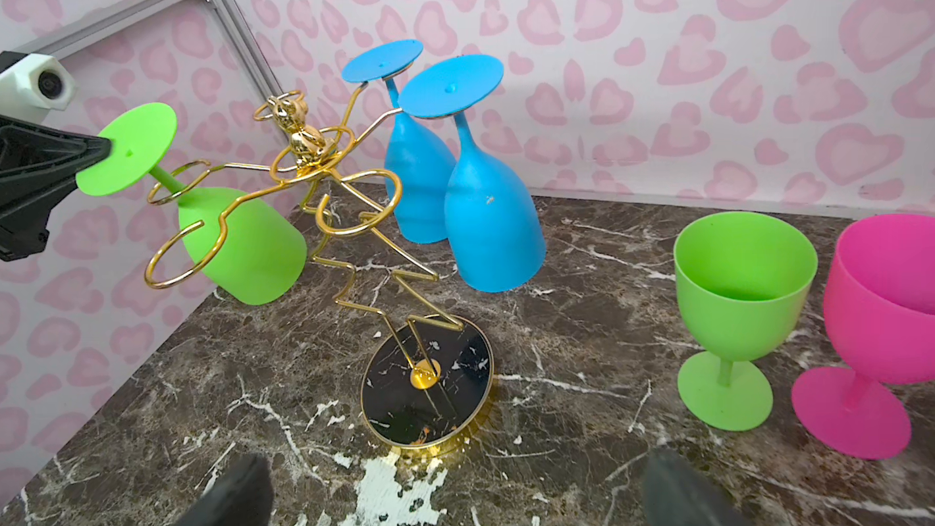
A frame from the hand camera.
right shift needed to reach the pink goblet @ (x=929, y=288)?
yes
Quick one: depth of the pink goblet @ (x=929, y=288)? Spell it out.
three hundred one millimetres
